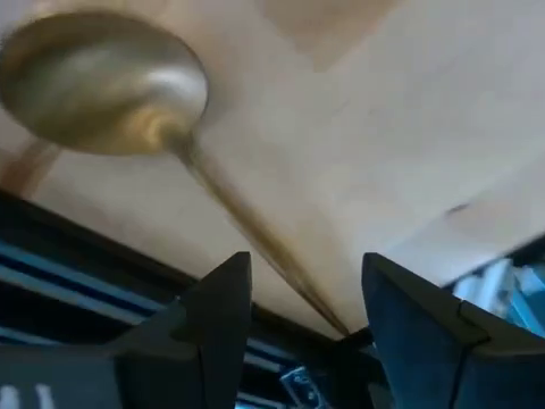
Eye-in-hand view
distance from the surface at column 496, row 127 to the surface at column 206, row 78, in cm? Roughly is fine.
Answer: A string stretched from the surface at column 496, row 127 to the surface at column 206, row 78 would measure 11 centimeters.
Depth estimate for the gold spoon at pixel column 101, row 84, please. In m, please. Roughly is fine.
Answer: The gold spoon at pixel column 101, row 84 lies at roughly 0.11 meters from the camera.
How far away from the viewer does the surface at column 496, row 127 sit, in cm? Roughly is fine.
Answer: From where the picture was taken, the surface at column 496, row 127 is about 14 centimeters away.
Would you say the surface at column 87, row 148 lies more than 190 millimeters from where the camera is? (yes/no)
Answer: no
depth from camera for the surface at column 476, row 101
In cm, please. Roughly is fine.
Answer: The camera is separated from the surface at column 476, row 101 by 13 centimeters.
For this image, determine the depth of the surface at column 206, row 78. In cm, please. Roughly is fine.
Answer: Measured from the camera, the surface at column 206, row 78 is 11 centimeters away.
